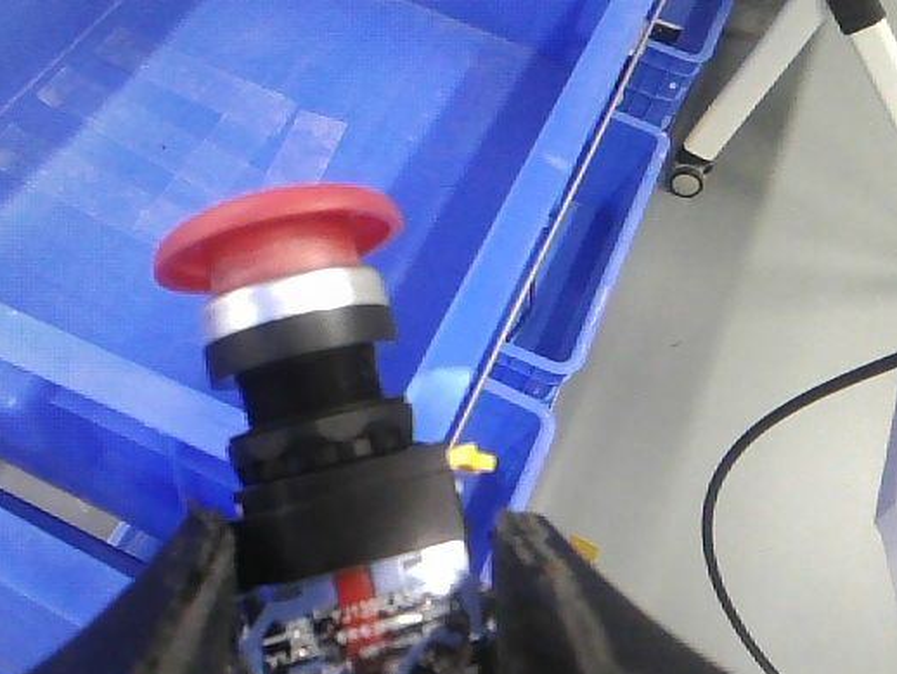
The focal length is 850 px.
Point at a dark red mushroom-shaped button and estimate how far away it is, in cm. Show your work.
Location: (258, 238)
Edge pixels: (157, 260), (397, 209)
Apparent size = √((397 − 157)² + (260 − 209)²) = 245 px
True size ≈ 3.6 cm
Distance = focal length × true size / apparent size = 850 × 3.6 / 245 = 12.5 cm
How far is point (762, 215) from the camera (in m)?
1.411
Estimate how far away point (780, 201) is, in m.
1.428
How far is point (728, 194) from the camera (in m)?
1.440
